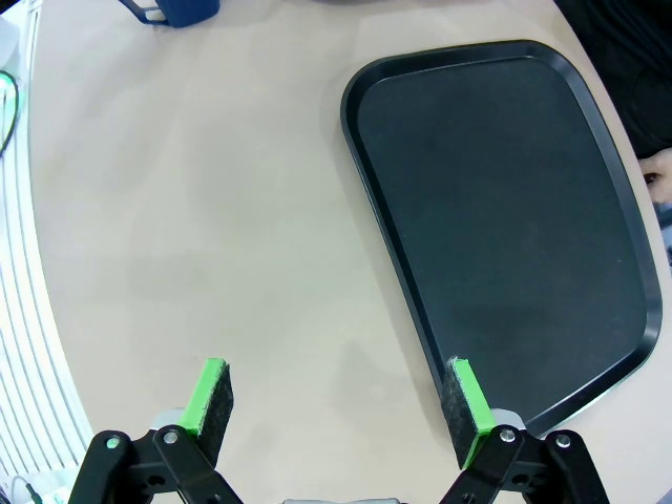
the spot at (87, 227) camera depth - 11 in.
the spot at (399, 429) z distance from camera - 11 in.
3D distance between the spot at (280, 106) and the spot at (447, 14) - 8 in.
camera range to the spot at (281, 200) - 11 in.
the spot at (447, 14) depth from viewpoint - 12 in.
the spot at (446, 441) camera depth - 11 in.
